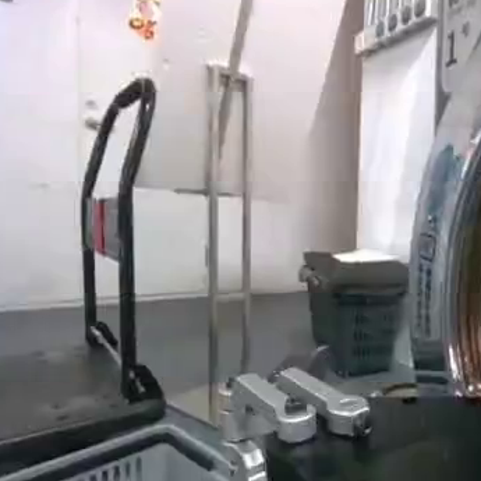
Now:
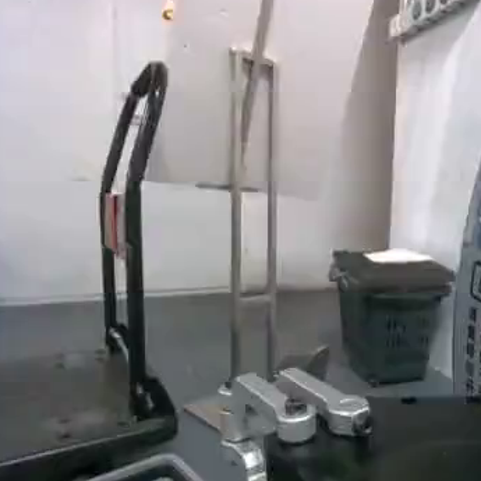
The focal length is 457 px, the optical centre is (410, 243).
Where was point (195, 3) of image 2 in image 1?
[176, 22]
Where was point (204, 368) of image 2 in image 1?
[183, 366]
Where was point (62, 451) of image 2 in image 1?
[62, 429]
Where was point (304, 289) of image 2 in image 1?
[275, 290]
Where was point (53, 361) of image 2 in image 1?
[34, 358]
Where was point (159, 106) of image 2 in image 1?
[149, 118]
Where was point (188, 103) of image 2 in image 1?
[168, 114]
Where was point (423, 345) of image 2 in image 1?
[387, 339]
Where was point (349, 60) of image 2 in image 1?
[317, 75]
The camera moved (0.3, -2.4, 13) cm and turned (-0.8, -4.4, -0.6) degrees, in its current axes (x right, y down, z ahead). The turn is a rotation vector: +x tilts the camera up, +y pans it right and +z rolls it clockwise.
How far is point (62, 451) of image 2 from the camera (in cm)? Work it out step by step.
In image 1: (62, 429)
Lens distortion: too large to triangulate
Estimated depth ≈ 76.1 cm
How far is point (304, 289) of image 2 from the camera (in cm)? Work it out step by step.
In image 1: (275, 290)
Lens distortion: small
Without the rotation = (275, 290) rotated by (0.8, 4.4, 0.6) degrees = (312, 282)
Disparity in x = 312 - 304 = 8 px, too small to triangulate
Estimated depth ≈ 310.5 cm
